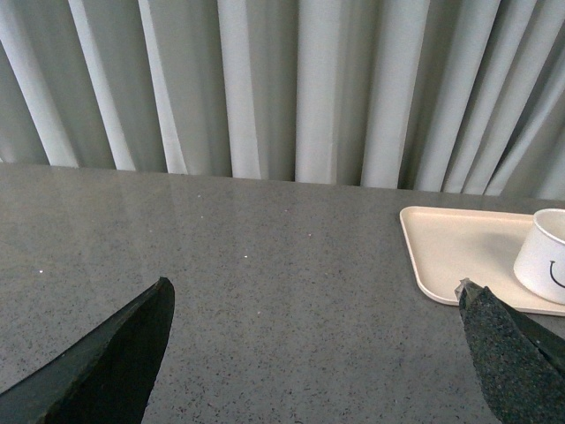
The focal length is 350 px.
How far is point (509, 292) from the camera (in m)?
0.439
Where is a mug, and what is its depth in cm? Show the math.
Location: (540, 261)
Edge pixels: (539, 211), (539, 295)
Span in pixels = 295 - 211 = 84 px
Actual span ≈ 10.5 cm
Distance = focal length × actual span / span in pixels = 350 × 10.5 / 84 = 43.8 cm
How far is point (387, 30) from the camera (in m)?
0.542
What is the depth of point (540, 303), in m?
0.421
